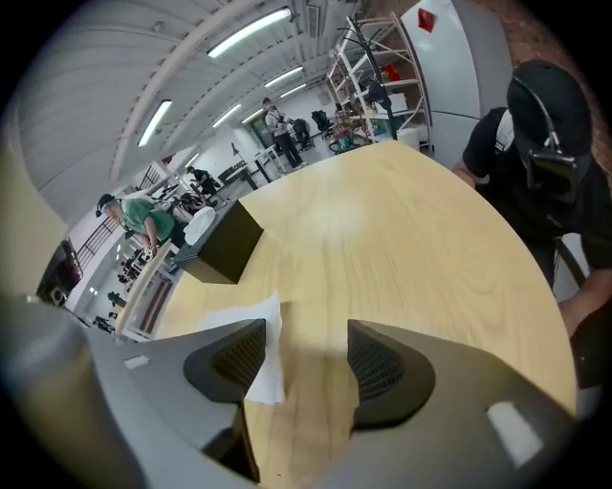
Question: closest to cam between the box located at (218, 244) and point (286, 211)? Tell me briefly. Write 'absent' for anything that's not in the picture.
Answer: The box located at (218, 244) is nearer.

Question: how far is point (326, 194) from point (203, 181) in real life
Tell me briefly.
Answer: Best guess: 510.1 cm.

Question: Which one is less deep in the scene, point (380, 239) or point (251, 244)? Tell me briefly.
Answer: Pretty sure it's point (380, 239).

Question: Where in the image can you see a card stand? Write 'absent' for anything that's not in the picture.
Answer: absent

